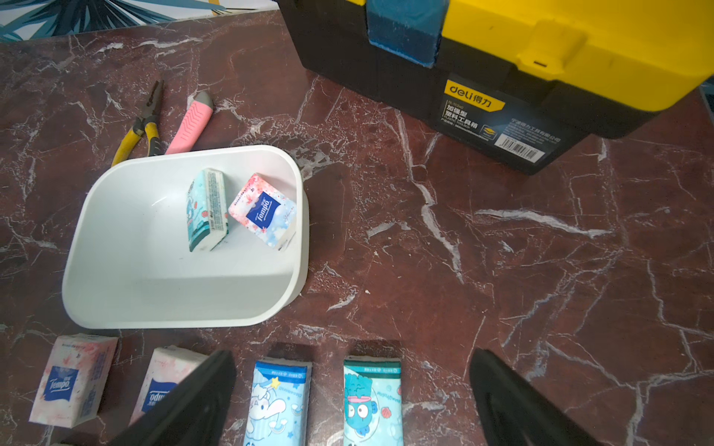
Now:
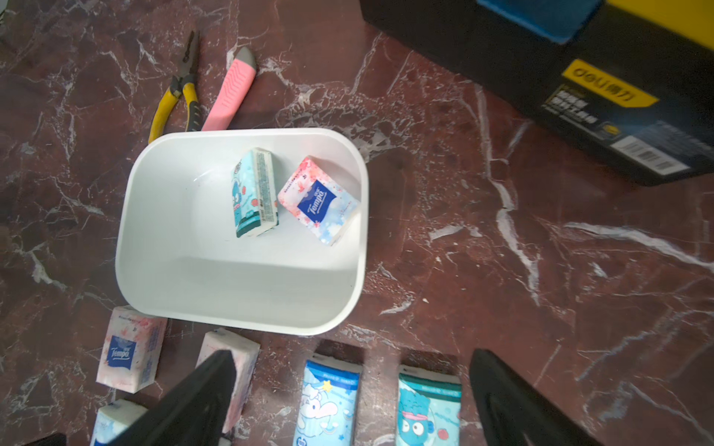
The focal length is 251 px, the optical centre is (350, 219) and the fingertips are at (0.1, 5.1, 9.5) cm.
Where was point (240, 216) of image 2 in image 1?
[192, 229]
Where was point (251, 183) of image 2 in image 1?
[202, 197]
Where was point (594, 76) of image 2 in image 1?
[463, 90]
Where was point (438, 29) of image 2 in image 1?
[356, 68]
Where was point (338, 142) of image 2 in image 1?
[279, 155]
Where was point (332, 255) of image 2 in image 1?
[280, 258]
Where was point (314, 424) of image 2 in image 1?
[262, 425]
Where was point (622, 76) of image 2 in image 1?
[478, 89]
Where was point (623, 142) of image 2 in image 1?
[500, 140]
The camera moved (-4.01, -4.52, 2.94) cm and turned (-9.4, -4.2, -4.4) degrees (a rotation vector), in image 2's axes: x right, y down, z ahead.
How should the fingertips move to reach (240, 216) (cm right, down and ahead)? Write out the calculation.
Same point in image 1: (192, 229)
Lens distortion: small
With the camera's turn undone = (192, 229) rotated by (9.4, 4.2, 4.4) degrees = (216, 177)
Disparity in y = 177 - 216 = -39 px
Pixels from centre = 177 - 219 = -42 px
Depth = (focal length * move down - pixels from centre * move ahead) / disparity = (251 * (-4.52) - (-42) * 2.94) / (-39) = (-1134.52 - (-123.48)) / (-39) = -1011.04 / (-39) = 25.9 cm
Right of the camera = (x - centre x) * depth / focal length = (240 - 350) * 25.9 / 251 = -11.4 cm
Down from the camera = (y - centre y) * depth / focal length = (216 - 219) * 25.9 / 251 = -0.3 cm
Offset = (right, down, depth) - fingertips = (-11.4, -0.3, 25.9) - (0.1, 5.1, 9.5) = (-11.5, -5.4, 16.4) cm
Between the fingers? no
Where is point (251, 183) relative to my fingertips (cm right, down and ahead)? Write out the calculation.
Same point in image 1: (202, 197)
Lens distortion: small
With the camera's turn undone = (202, 197) rotated by (9.4, 4.2, 4.4) degrees = (225, 146)
Disparity in y = 146 - 183 = -37 px
Pixels from centre = 146 - 219 = -73 px
Depth = (focal length * move down - pixels from centre * move ahead) / disparity = (251 * (-4.52) - (-73) * 2.94) / (-37) = (-1134.52 - (-214.62)) / (-37) = -919.9 / (-37) = 24.9 cm
Right of the camera ≈ -9.9 cm
Down from the camera ≈ -3.3 cm
Offset = (right, down, depth) - fingertips = (-9.9, -3.3, 24.9) - (0.1, 5.1, 9.5) = (-10.0, -8.4, 15.4) cm
Between the fingers? no
